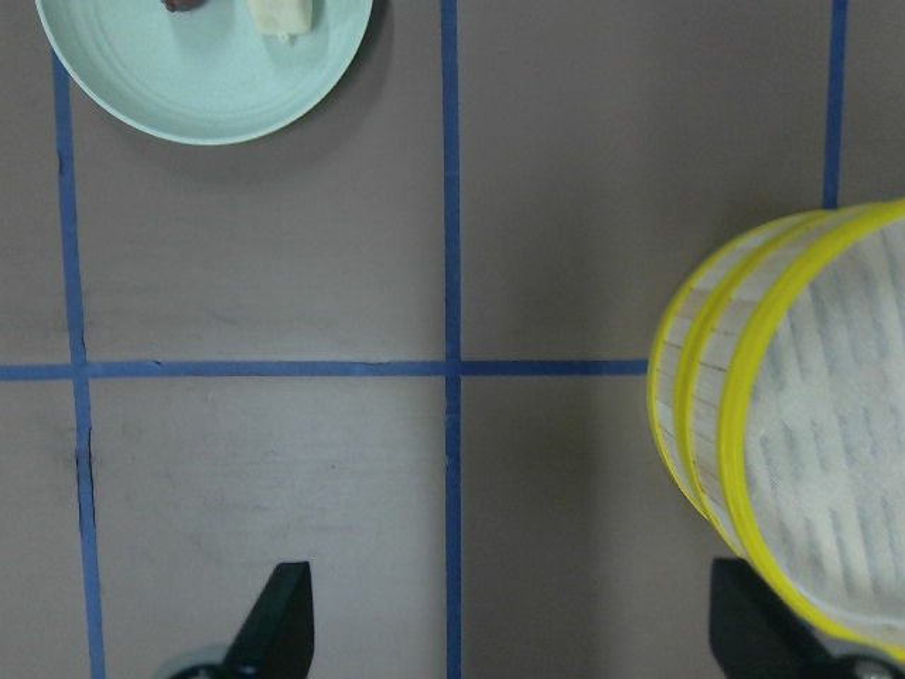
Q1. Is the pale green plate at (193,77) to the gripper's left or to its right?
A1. Left.

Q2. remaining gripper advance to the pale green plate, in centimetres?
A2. ~26.3cm.

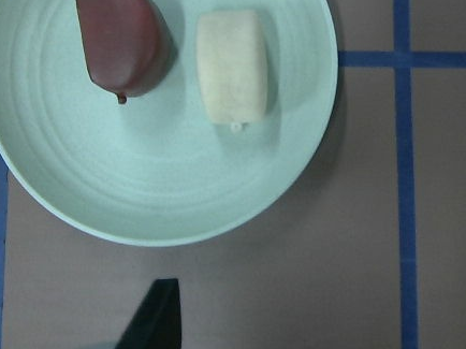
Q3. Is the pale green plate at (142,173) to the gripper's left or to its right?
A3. Left.

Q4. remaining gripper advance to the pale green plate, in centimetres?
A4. ~13.2cm.

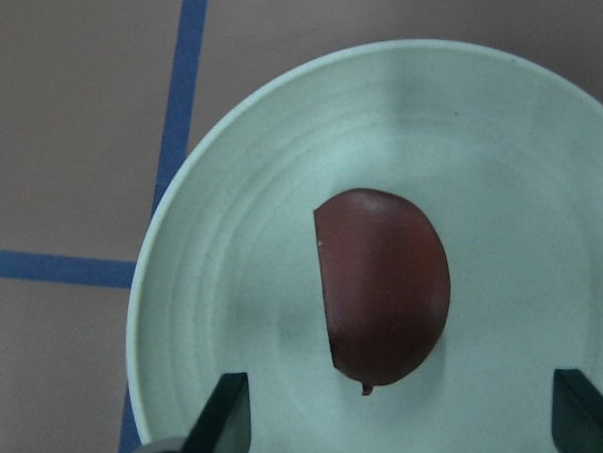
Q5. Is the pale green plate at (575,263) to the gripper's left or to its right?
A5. Right.

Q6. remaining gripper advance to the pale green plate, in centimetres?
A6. ~4.2cm.

